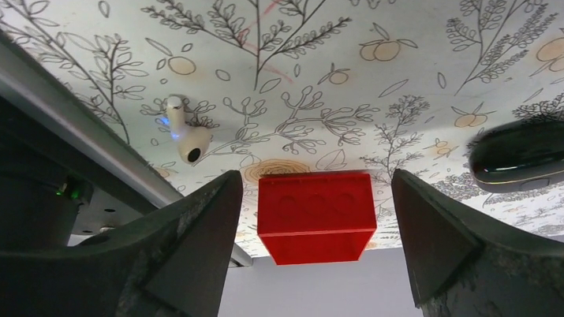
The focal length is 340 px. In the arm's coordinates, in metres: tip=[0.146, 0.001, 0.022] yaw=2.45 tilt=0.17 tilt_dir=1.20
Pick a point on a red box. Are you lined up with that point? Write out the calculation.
Red box: at (315, 216)
Going straight down, the gripper lands at: (313, 133)
Gap right in the picture ≈ -0.001 m
Gap up in the picture ≈ -0.046 m
Picture right, in the arm's axes = (cos(yaw), sin(yaw)) = (cos(2.45), sin(2.45)) = (-0.770, 0.638)
Picture up, in the arm's axes = (-sin(yaw), cos(yaw)) = (-0.638, -0.770)
Move = gap right × picture right + gap up × picture up = -0.001 × (-0.770, 0.638) + (-0.046) × (-0.638, -0.770) = (0.030, 0.035) m
Target = tip + move = (0.146, 0.001) + (0.030, 0.035) = (0.176, 0.036) m
Distance to move = √(0.030² + 0.035²) = 0.046 m
Lined up (within 0.02 m)? 0.046 ≥ 0.02, so no
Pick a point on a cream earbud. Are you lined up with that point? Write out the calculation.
Cream earbud: at (192, 137)
Going straight down, the gripper lands at: (313, 133)
Gap right in the picture ≈ -0.051 m
Gap up in the picture ≈ 0.014 m
Picture right, in the arm's axes = (cos(yaw), sin(yaw)) = (cos(2.45), sin(2.45)) = (-0.770, 0.638)
Picture up, in the arm's axes = (-sin(yaw), cos(yaw)) = (-0.638, -0.770)
Move = gap right × picture right + gap up × picture up = -0.051 × (-0.770, 0.638) + 0.014 × (-0.638, -0.770) = (0.030, -0.043) m
Target = tip + move = (0.146, 0.001) + (0.030, -0.043) = (0.176, -0.042) m
Distance to move = √(0.030² + (-0.043)²) = 0.052 m
Lined up (within 0.02 m)? 0.052 ≥ 0.02, so no
